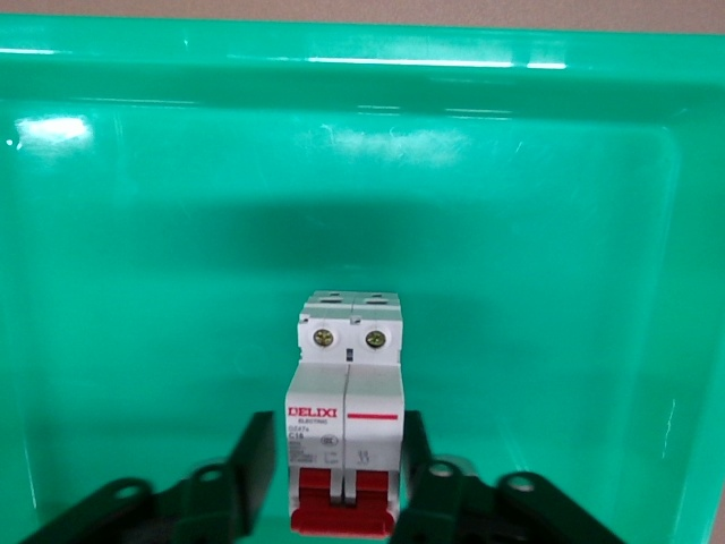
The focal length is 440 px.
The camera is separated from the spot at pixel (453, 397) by 199mm.
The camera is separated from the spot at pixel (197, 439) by 210mm.
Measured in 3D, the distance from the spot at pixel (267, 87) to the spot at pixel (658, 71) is 130mm.
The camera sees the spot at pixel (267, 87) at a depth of 158mm.
